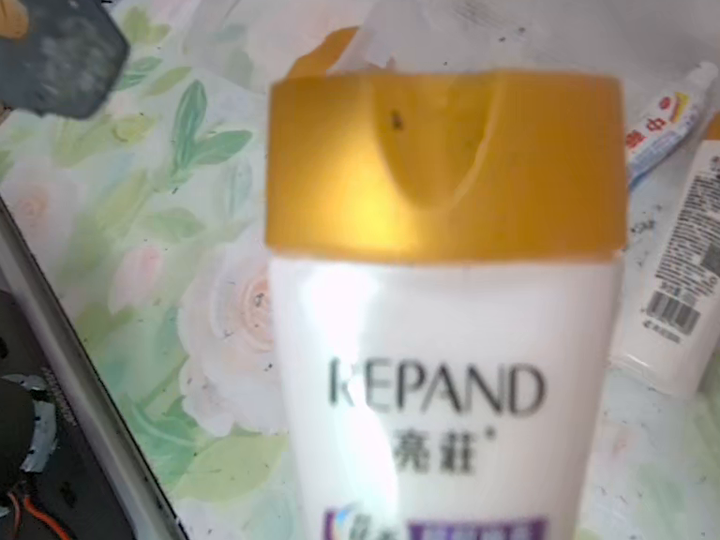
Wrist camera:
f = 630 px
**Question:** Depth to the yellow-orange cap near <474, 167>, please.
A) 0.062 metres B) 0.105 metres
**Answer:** A) 0.062 metres

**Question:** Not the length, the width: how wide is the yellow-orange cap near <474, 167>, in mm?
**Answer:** 18 millimetres.

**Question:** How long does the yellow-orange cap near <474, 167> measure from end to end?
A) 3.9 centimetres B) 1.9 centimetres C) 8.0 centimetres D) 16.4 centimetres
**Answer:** A) 3.9 centimetres

